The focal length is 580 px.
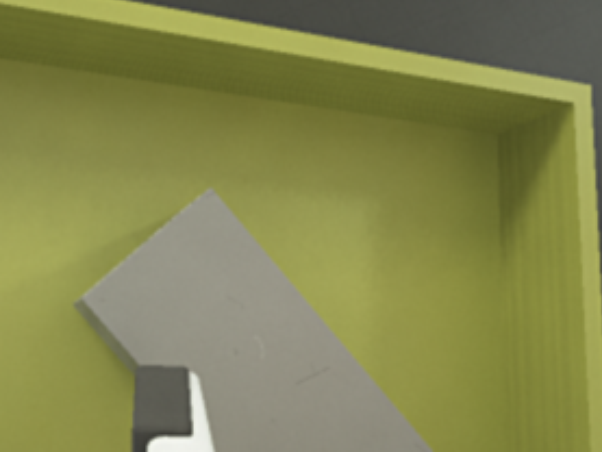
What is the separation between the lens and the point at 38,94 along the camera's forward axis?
0.134m

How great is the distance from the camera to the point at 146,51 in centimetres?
13.3

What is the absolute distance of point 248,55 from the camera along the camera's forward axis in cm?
13.8

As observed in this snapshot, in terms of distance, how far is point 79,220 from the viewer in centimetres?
13.4

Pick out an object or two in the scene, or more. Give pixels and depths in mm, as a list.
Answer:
- block (261, 381): 121 mm
